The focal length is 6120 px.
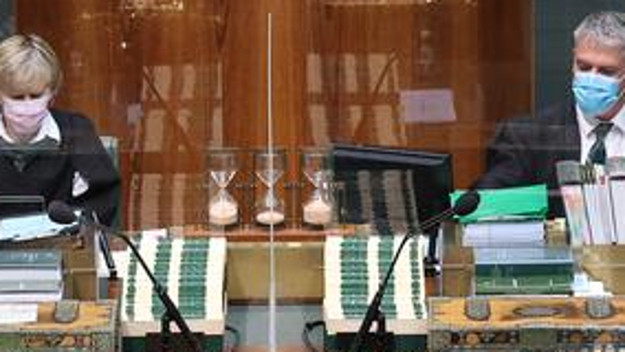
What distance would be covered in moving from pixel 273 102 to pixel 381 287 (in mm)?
3797

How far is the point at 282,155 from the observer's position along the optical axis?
1339cm

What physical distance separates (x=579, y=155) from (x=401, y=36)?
0.90 meters

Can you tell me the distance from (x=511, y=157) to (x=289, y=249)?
0.86m

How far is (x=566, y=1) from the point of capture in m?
14.1

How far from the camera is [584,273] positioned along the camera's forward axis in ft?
41.0

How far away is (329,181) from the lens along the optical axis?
13.1 m

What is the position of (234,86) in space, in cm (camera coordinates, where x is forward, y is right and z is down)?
(1588, -20, -23)

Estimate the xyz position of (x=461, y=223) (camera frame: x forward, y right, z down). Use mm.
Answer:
(12736, 309, 98)

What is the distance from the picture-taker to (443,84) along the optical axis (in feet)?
45.8

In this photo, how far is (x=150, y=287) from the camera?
11.7 meters

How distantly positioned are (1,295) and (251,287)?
0.89 meters

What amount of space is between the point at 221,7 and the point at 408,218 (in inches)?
126

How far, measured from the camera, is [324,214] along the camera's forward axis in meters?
13.0

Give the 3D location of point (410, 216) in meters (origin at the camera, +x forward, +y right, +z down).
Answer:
(12.63, 0.20, 0.08)

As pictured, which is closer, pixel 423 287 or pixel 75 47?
pixel 423 287

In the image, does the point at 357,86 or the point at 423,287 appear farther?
the point at 357,86

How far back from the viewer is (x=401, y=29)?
45.8ft

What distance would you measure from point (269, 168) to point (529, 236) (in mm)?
799

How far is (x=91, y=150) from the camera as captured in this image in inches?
519
